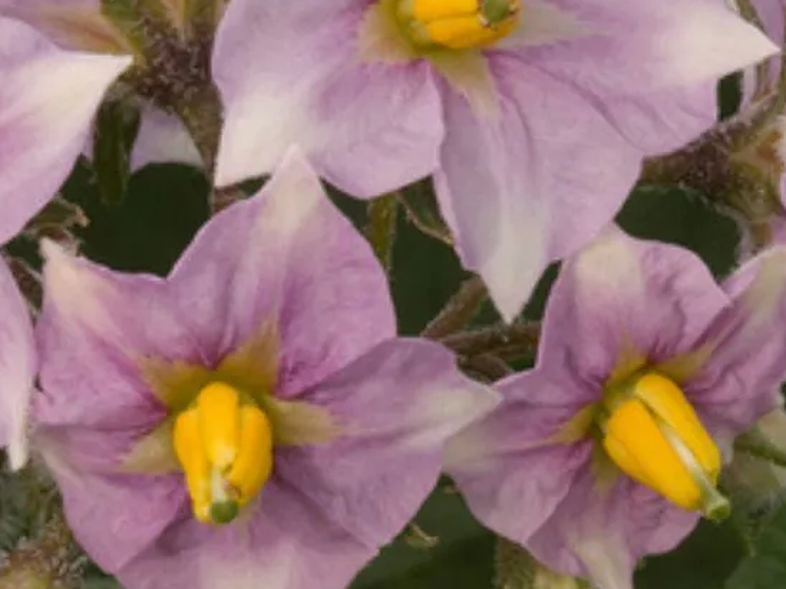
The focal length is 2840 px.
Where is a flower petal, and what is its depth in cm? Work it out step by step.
Pixel: (286, 281)
Edges: (202, 227), (377, 341)
Span in pixels = sqrt((377 - 202)^2 + (341 - 227)^2) = 209 px
True span: about 1.2 cm
Distance = focal length * true span / span in pixels = 2840 * 1.2 / 209 = 16.3 cm
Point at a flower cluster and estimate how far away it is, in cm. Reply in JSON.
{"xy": [303, 78], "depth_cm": 16.3}
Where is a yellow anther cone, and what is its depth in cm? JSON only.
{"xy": [223, 452], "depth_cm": 15.9}
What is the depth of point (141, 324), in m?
0.16
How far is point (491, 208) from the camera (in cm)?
16.6
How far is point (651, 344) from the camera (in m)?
0.17
